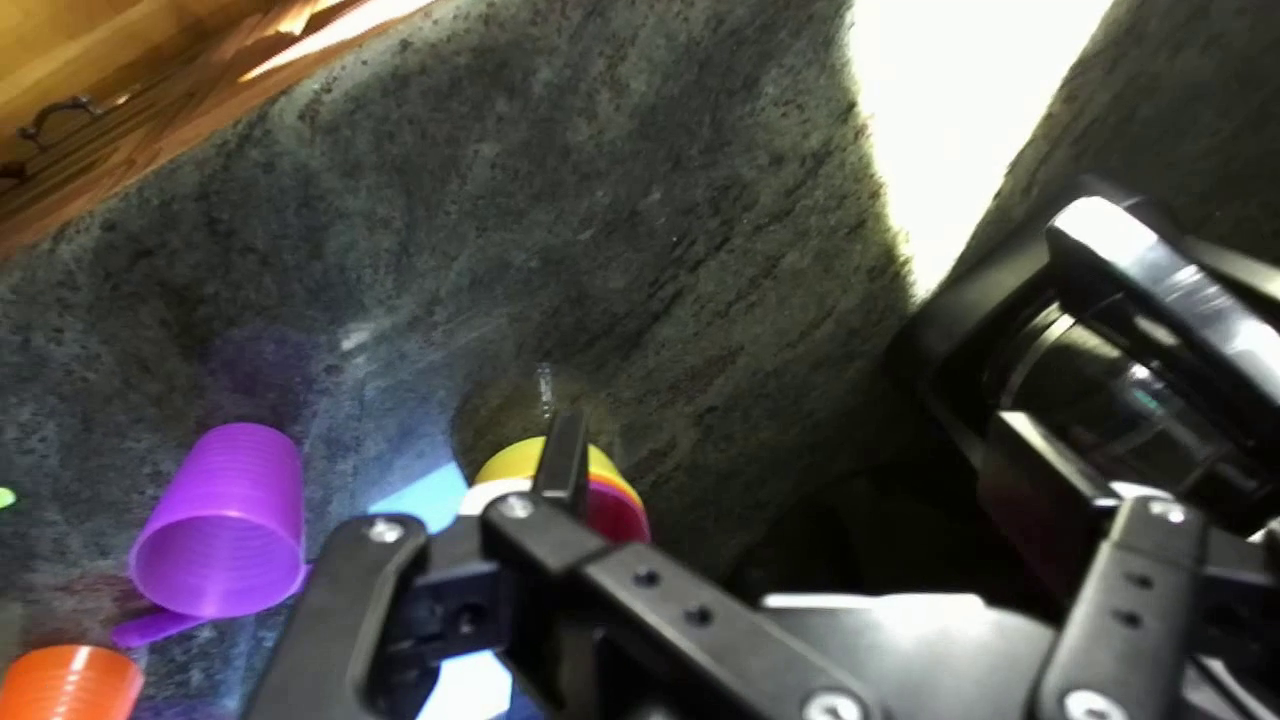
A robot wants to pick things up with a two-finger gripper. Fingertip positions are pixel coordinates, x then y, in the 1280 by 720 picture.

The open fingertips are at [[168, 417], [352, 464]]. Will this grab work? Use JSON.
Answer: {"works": false, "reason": "misses"}

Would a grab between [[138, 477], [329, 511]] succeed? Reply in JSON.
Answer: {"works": true}

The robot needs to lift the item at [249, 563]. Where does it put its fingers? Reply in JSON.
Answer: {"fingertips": [[128, 511], [319, 534]]}

